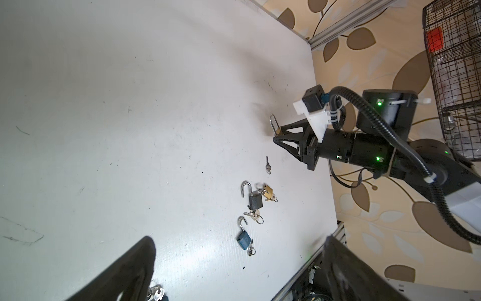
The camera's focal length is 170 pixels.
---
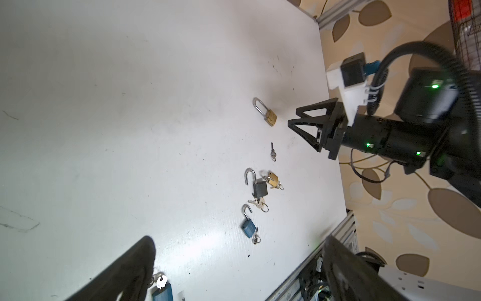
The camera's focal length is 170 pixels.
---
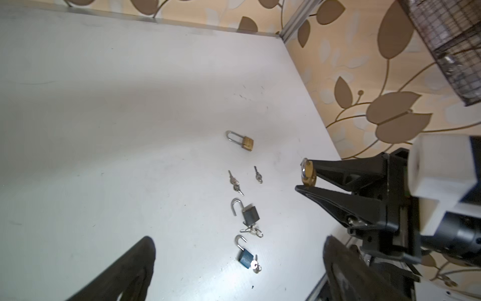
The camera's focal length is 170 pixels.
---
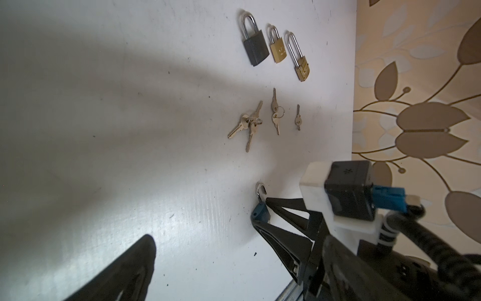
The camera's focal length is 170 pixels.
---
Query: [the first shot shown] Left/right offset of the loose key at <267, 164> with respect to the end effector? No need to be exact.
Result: Right: 3 inches.
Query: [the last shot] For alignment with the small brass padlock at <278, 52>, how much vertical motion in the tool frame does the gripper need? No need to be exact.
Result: Up: 4 inches.
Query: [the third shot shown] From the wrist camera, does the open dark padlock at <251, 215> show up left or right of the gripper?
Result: Right.
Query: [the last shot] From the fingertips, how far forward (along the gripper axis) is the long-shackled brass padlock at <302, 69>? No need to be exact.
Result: ~10 inches.
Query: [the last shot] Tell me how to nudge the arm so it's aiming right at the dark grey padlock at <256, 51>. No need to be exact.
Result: Right: 1 inch; up: 4 inches.
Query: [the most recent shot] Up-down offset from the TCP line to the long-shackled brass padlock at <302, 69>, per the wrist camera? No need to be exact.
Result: Up: 3 inches.
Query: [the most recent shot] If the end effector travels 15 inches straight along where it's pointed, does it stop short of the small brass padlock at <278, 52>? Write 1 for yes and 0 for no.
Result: 0
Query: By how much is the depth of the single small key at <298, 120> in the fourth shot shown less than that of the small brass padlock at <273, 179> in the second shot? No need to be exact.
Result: 4 inches.
